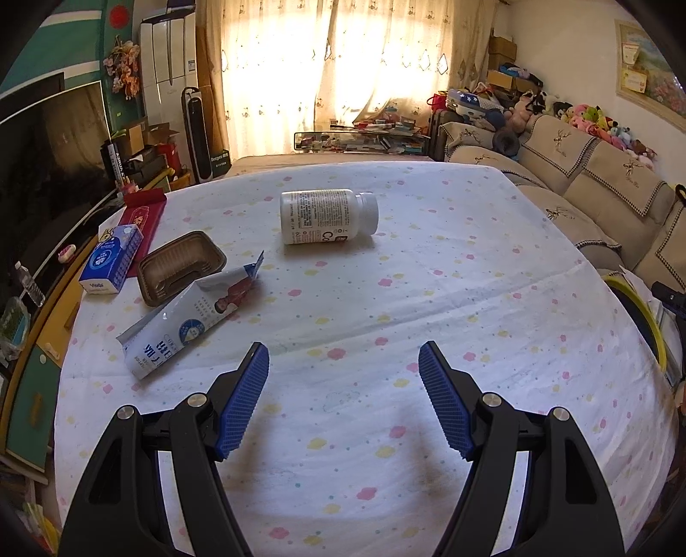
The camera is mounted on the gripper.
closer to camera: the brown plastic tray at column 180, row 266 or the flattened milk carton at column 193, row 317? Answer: flattened milk carton
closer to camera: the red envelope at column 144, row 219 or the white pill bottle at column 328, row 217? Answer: white pill bottle
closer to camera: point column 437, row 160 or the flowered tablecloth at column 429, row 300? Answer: flowered tablecloth at column 429, row 300
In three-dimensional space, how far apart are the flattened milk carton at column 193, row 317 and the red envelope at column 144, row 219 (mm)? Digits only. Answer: 192
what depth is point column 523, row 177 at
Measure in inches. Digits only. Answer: 49.7
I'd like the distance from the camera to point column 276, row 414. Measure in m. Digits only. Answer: 0.128
